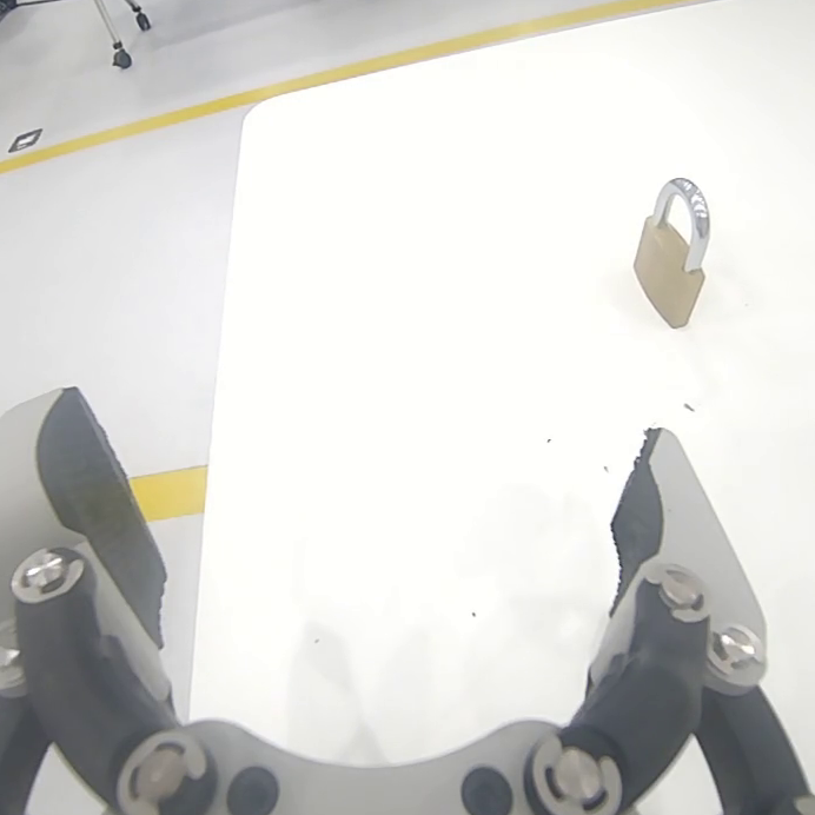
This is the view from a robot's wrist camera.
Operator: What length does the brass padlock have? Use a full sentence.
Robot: Taking its longest dimension, the brass padlock measures about 6.4 centimetres.
